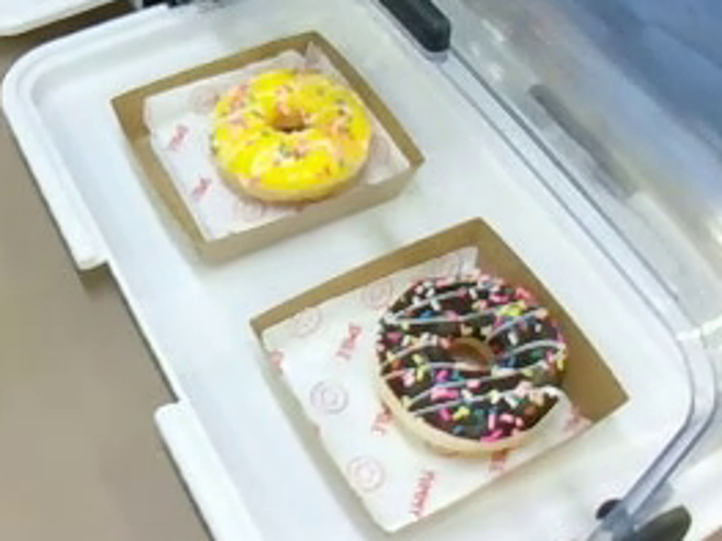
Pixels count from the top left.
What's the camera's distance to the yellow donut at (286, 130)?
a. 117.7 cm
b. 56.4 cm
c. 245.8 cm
b

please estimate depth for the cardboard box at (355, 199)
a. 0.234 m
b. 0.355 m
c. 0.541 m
c

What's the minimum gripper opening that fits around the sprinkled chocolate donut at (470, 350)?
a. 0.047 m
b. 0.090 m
b

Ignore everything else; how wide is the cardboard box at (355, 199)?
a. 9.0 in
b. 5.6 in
b

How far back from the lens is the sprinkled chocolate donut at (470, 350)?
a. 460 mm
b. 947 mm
a

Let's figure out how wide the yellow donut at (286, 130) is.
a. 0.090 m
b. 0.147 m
a

